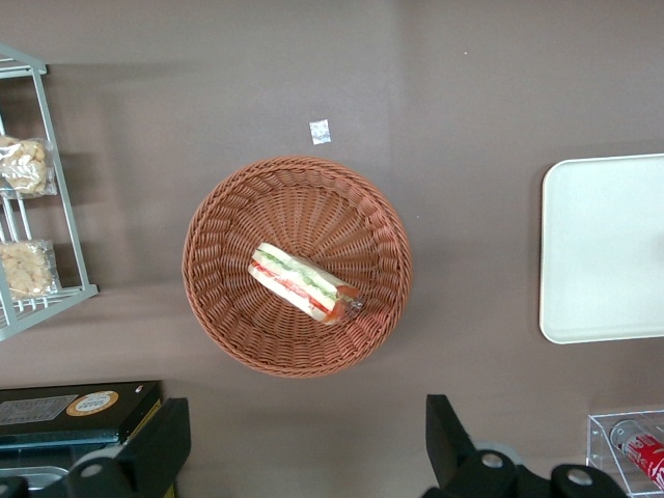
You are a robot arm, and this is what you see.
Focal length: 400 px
Which is further into the scene, the sandwich or the cream tray?
A: the cream tray
B: the sandwich
A: the cream tray
What length does the sandwich have?
A: 16.6 centimeters
B: 8.0 centimeters
C: 71.0 centimeters
D: 34.3 centimeters
A: 16.6 centimeters
Does a 9 centimeters opening suffice to grasp the sandwich across its width?
A: Yes
B: No
A: Yes
Give me the direct distance from the round reddish-brown basket at [311, 197] to the sandwich at [303, 283].
A: 19.2 centimeters
B: 8.8 centimeters
C: 13.0 centimeters
C: 13.0 centimeters
Tell me how wide the round reddish-brown basket is.
A: 13.4 centimeters
B: 6.1 centimeters
C: 29.6 centimeters
D: 2.8 centimeters
C: 29.6 centimeters
Distance from the small white scrap at [320, 131] to the cream tray at [602, 248]?
A: 63.9 centimeters
B: 43.2 centimeters
C: 29.2 centimeters
D: 94.5 centimeters
B: 43.2 centimeters
At what distance from the camera does the black machine appear?
A: 20.1 centimeters
B: 86.5 centimeters
C: 32.7 centimeters
D: 53.2 centimeters
D: 53.2 centimeters
